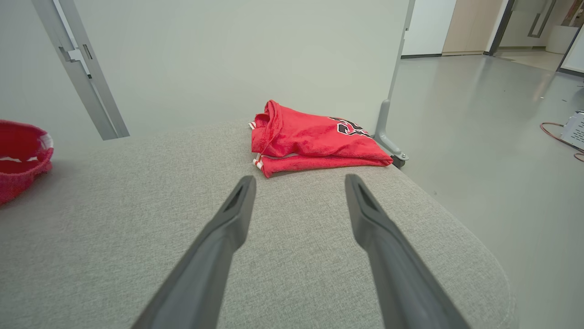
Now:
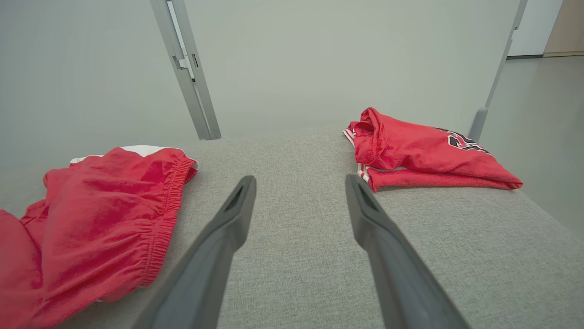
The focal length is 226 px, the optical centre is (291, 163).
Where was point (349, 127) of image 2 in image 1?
[255, 119]
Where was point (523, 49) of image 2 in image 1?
[424, 48]
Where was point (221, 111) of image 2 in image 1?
[127, 108]
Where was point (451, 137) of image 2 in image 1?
[341, 125]
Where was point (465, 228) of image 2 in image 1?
[339, 201]
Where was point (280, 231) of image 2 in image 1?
[167, 226]
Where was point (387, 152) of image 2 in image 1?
[279, 141]
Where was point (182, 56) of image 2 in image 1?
[72, 48]
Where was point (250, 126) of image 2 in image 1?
[164, 123]
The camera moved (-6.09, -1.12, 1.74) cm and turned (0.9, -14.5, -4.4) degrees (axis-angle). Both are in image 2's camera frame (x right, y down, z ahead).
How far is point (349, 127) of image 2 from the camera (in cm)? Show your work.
Same point in image 1: (255, 119)
Lens distortion: small
Corrected for the turn = (255, 119) rotated by (-0.9, 14.5, 4.4) degrees = (316, 123)
Shift in x = 316 - 349 = -33 px
Pixels from centre = 316 - 291 = 25 px
Depth = (focal length · move right - pixels from centre · move ahead) / shift = (226 · (-6.09) - 25 · 1.74) / (-33) = (-1376.34 - 43.5) / (-33) = -1419.84 / (-33) = 43.0 cm
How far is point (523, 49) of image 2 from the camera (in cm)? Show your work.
Same point in image 1: (424, 48)
Lens distortion: too large to triangulate
Estimated depth ≈ 262.6 cm
